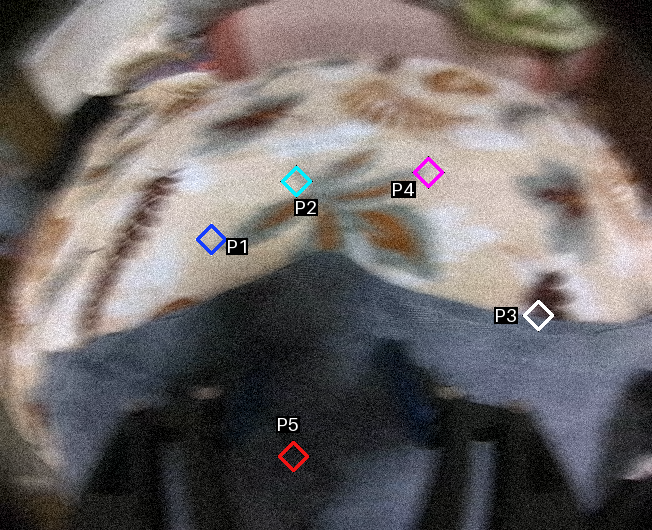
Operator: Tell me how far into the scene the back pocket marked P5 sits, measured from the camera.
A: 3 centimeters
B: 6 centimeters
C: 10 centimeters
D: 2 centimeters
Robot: C
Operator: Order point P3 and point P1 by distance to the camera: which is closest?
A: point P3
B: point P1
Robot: A
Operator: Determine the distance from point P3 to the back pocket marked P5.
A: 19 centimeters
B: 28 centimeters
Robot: A
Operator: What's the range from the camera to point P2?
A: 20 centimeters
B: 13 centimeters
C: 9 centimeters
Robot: A
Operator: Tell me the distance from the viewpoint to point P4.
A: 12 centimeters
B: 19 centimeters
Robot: B
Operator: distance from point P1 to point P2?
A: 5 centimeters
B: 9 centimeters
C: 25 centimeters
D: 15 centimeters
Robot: B
